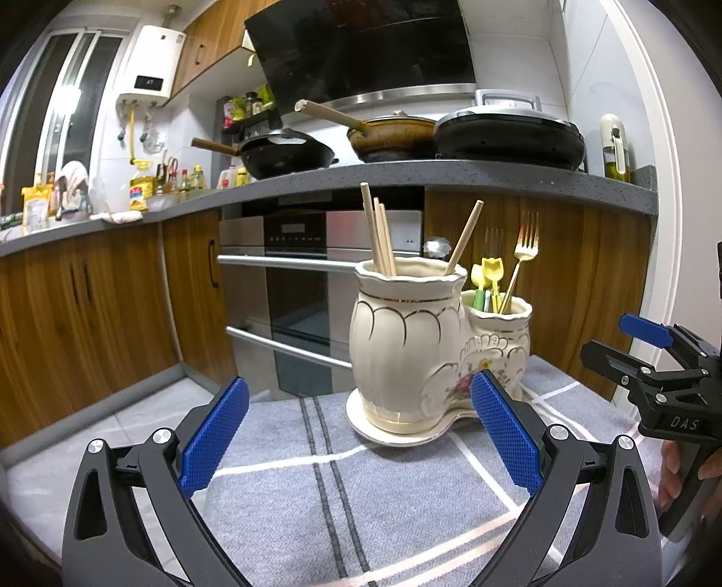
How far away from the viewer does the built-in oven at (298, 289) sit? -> 63.4 centimetres.
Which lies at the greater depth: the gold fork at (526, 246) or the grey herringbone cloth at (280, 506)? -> The gold fork.
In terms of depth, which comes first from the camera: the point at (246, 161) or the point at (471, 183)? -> The point at (471, 183).
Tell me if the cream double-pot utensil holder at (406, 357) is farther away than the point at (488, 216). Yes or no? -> No.
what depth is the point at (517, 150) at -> 33.6 centimetres.
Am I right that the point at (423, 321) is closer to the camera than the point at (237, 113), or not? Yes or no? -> Yes.
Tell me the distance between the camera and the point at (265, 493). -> 16.3 centimetres.
